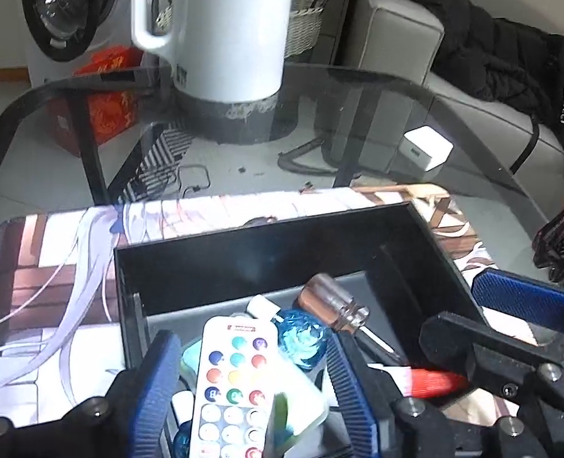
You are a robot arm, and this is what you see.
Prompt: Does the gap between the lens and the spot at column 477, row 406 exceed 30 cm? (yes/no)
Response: no

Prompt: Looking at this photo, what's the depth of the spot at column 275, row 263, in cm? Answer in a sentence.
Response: In camera coordinates, the spot at column 275, row 263 has a depth of 21.0 cm.

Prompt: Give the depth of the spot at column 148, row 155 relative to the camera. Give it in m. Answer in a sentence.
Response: The camera sees the spot at column 148, row 155 at a depth of 0.322 m.

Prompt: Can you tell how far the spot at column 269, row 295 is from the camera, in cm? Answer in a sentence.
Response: From where the picture was taken, the spot at column 269, row 295 is about 23.1 cm away.

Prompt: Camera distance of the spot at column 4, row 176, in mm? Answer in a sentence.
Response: The spot at column 4, row 176 lies at roughly 278 mm from the camera.

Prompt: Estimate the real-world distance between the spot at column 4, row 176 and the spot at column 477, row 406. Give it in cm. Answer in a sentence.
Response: The segment joining the spot at column 4, row 176 and the spot at column 477, row 406 has a length of 46.9 cm.

